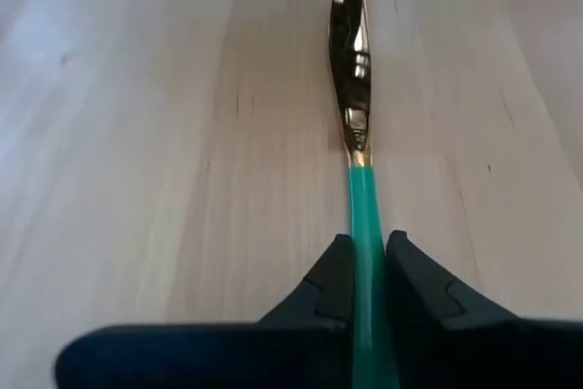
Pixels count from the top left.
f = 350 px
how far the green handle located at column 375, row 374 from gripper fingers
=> around 0.036 meters
